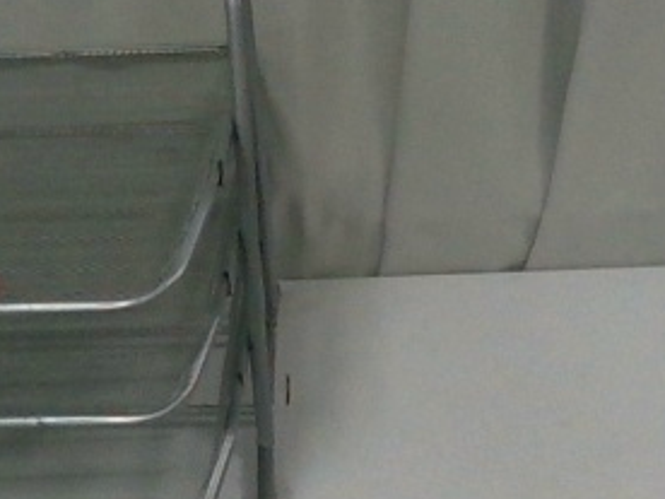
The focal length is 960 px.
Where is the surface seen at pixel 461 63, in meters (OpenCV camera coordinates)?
(0.085, -0.122, 0.664)

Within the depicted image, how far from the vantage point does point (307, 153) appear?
693 mm

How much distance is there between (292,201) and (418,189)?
3.58 inches

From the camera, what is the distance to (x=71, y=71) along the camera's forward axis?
2.086 feet

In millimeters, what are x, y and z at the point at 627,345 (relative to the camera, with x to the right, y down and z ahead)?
(201, 67, 661)

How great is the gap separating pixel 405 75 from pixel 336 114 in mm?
54

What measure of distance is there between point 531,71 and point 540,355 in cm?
19.2

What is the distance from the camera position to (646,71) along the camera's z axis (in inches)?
26.52

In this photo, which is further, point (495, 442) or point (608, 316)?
point (608, 316)

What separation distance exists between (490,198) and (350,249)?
0.357 ft

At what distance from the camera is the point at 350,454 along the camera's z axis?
0.54m

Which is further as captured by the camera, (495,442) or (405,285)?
(405,285)

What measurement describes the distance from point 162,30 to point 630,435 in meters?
0.39

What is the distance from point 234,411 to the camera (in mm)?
506

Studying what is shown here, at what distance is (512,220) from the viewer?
725 mm

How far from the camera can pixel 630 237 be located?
2.426 ft

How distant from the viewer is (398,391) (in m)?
0.60

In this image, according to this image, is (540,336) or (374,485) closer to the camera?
(374,485)

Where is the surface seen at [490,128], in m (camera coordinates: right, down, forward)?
(0.109, -0.082, 0.688)

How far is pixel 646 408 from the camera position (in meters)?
0.59

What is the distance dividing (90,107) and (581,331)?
0.37 metres
